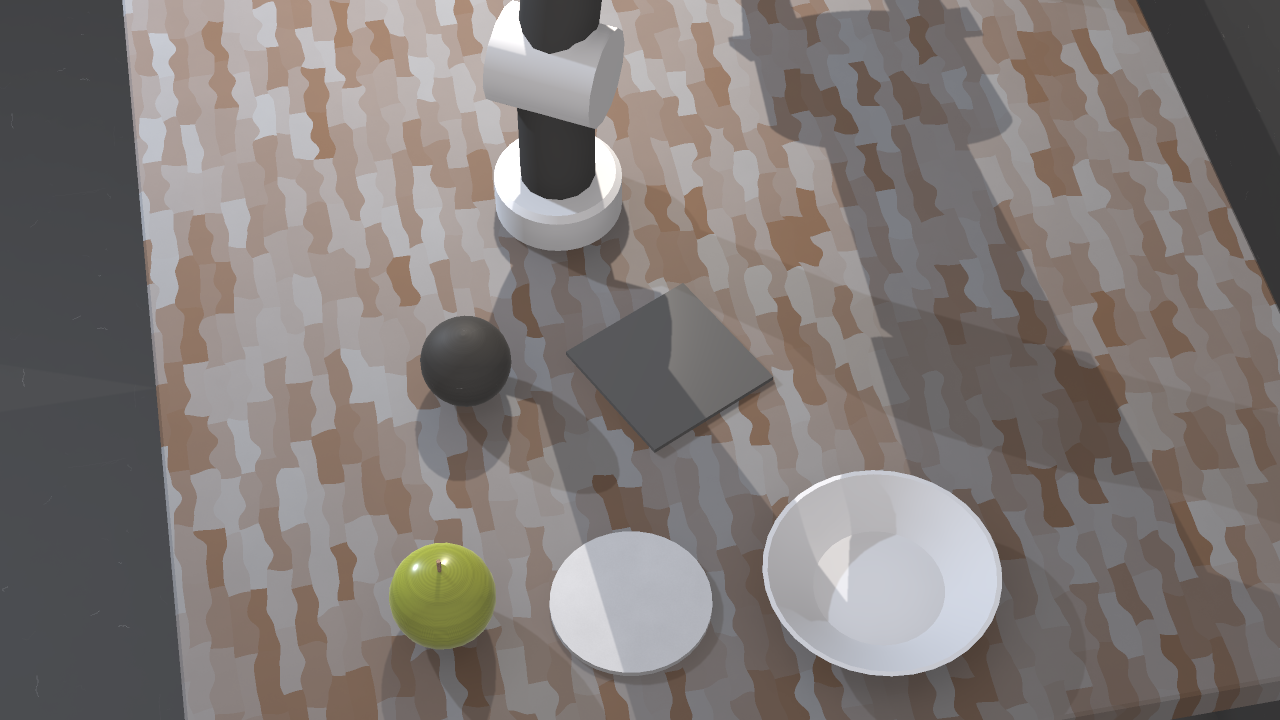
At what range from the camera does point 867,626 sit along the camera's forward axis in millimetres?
1330

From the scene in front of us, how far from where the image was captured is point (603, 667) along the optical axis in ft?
4.308

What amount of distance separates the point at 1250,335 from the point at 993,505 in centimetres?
22.2

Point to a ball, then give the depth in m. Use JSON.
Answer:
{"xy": [465, 361], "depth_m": 1.385}

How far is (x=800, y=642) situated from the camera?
1.301m

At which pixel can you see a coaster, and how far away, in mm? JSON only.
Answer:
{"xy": [630, 603], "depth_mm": 1339}

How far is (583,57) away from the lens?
4.531 ft

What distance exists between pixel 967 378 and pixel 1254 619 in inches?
9.21

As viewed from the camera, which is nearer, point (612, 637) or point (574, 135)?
point (612, 637)

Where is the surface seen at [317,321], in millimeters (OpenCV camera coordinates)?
(-209, -25, 1466)

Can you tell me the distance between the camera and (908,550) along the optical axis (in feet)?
4.467

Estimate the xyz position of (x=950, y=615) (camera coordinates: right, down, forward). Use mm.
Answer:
(183, 150, 1331)

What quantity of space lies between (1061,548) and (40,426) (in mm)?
1248

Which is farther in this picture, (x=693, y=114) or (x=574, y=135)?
(x=693, y=114)

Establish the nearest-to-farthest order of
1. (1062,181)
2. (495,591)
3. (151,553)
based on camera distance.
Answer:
(495,591) < (1062,181) < (151,553)

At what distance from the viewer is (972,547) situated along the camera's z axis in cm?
134.7

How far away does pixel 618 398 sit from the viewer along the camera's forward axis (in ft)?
4.682

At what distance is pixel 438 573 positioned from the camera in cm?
128.8

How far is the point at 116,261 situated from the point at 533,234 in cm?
103.4
